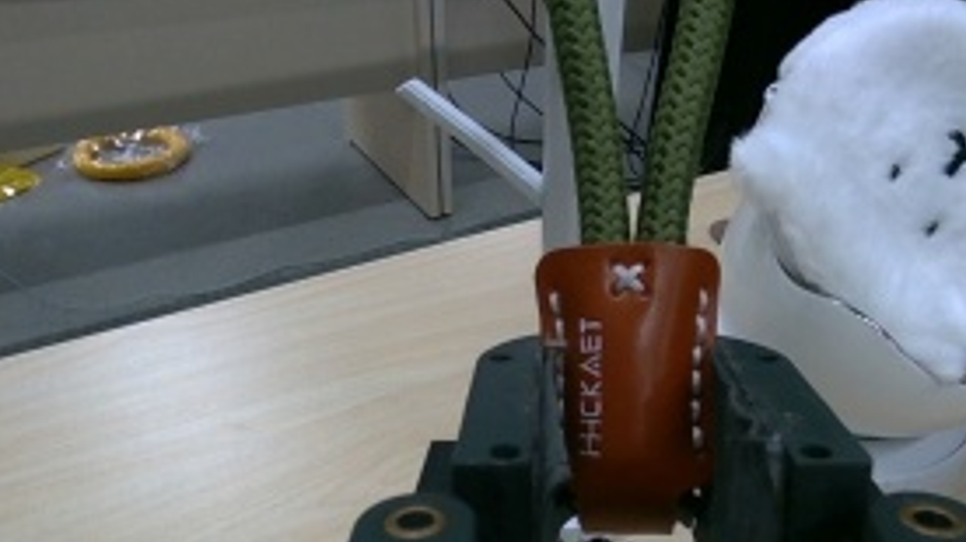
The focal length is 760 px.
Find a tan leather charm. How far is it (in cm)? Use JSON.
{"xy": [624, 295], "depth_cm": 9.7}
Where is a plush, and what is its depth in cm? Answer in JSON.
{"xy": [915, 159], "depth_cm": 28.7}
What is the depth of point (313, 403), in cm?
35.1
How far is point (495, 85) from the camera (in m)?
1.92
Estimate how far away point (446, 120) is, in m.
0.22
